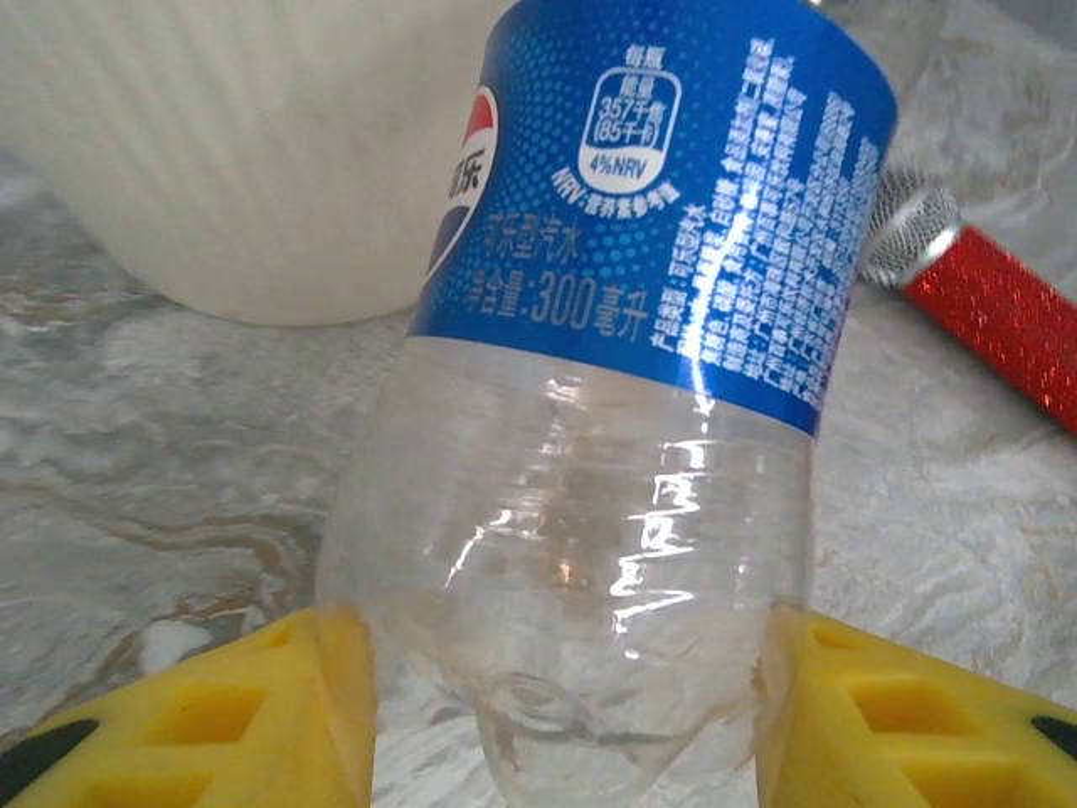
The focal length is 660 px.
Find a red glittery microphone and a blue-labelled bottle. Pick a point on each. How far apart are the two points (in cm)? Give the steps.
Red glittery microphone: pixel (1003, 312), depth ~ 27.3 cm
Blue-labelled bottle: pixel (569, 526), depth ~ 6.9 cm
Gap across the image ~ 19.5 cm
Depth gap = 27.3 - 6.9 = 20.4 cm
Total distance = sqrt(gap across the image**2 + depth gap**2) = sqrt(19.5**2 + 20.4**2) = 28.2 cm
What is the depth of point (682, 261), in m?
0.07
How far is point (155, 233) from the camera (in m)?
0.21
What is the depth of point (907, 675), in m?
0.07
